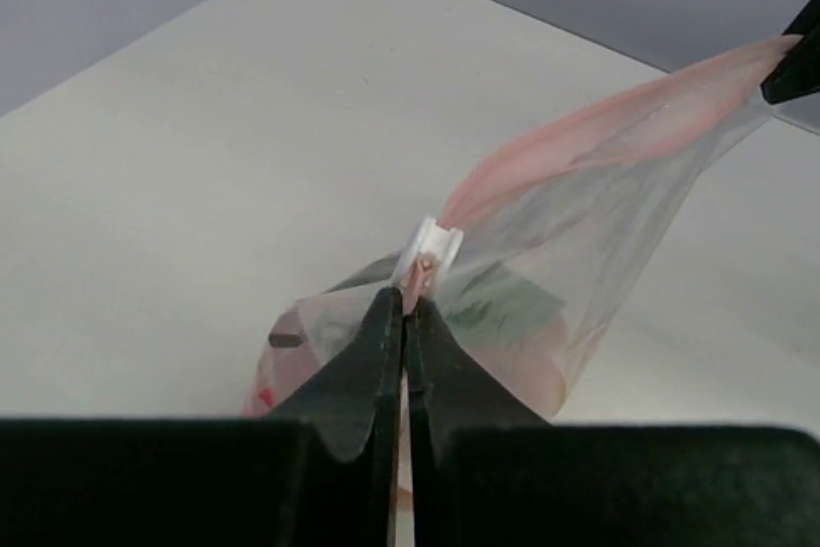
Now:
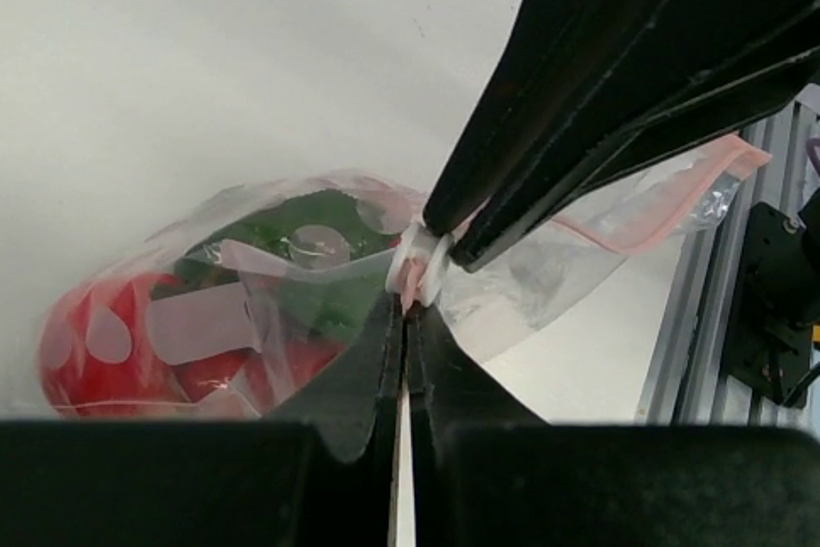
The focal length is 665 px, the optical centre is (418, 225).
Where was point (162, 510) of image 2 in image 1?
on the gripper
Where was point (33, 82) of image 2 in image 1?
[211, 218]
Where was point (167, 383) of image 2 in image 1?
hidden
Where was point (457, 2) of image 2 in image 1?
[584, 100]
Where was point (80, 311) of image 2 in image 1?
hidden
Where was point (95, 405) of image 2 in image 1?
hidden
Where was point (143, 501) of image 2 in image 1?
on the gripper
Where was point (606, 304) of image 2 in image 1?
[770, 398]
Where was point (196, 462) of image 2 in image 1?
on the gripper
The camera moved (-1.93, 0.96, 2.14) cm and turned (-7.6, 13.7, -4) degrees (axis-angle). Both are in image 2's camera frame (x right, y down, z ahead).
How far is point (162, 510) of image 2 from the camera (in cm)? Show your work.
In image 1: it moves with the camera, so can't triangulate
Estimated depth: about 3.1 cm
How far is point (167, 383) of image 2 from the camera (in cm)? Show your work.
In image 1: hidden, so can't triangulate
Estimated depth: about 27.4 cm
